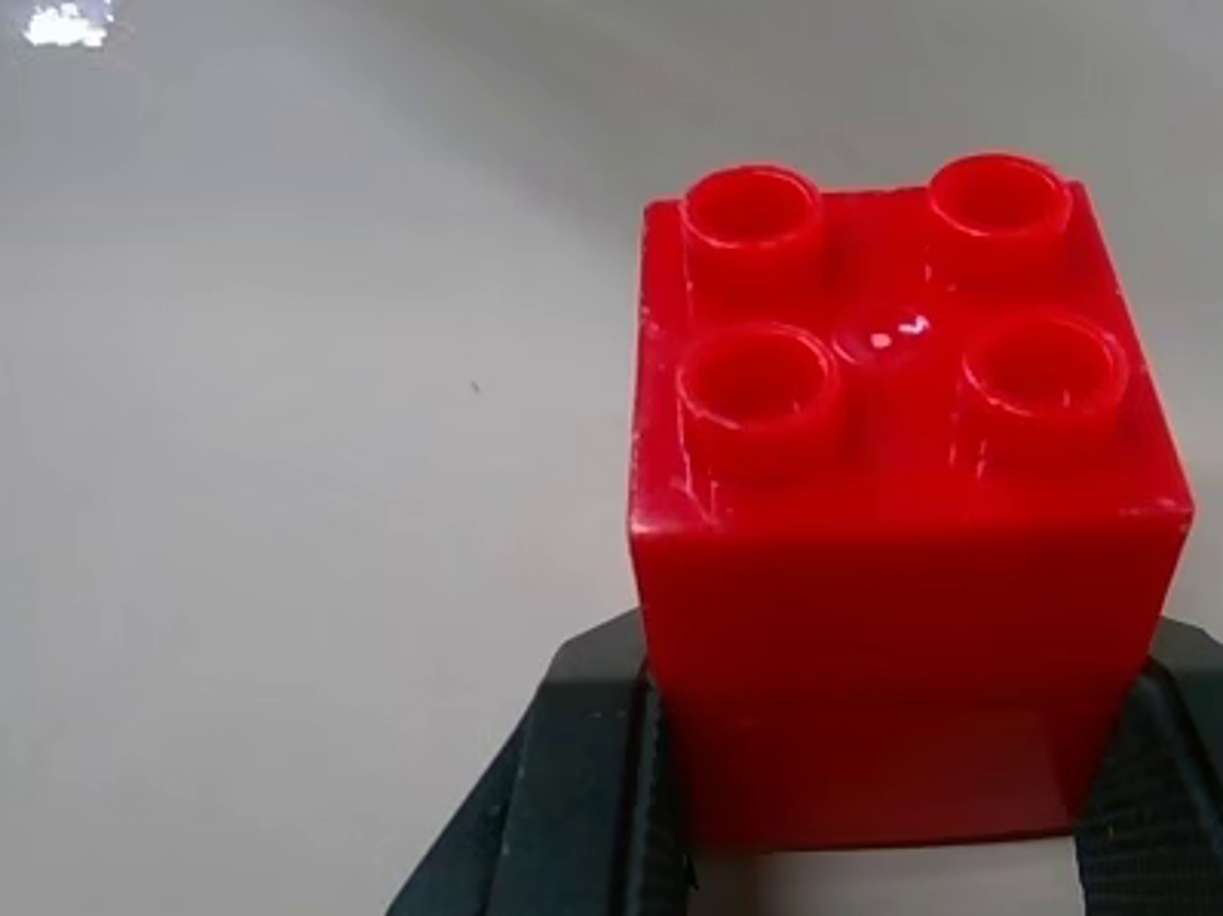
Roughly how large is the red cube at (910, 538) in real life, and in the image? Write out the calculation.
Physical size ≈ 4.7 cm
Endpoints: (897, 191), (923, 840)
Size in pixels = √((923 - 897)² + (840 - 191)²) = 650 px
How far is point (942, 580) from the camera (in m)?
0.07
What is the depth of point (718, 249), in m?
0.08
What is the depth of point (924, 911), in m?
0.09
